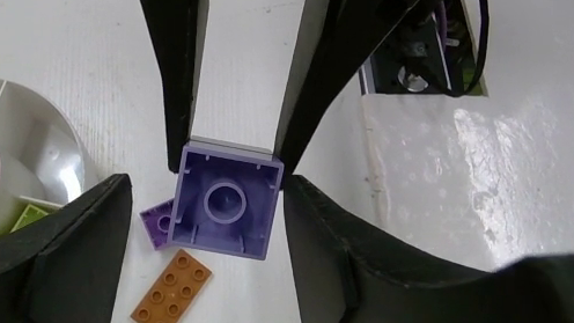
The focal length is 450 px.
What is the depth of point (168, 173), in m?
0.390
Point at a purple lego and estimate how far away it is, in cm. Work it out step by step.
Position in the image: (227, 183)
Edges: (217, 251), (235, 147)
Apparent size = sqrt((235 - 217)^2 + (251 - 147)^2) = 106 px
Real size ≈ 3.3 cm
Depth = focal length * real size / apparent size = 450 * 3.3 / 106 = 14.0 cm
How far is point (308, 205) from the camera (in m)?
0.111
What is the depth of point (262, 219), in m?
0.147
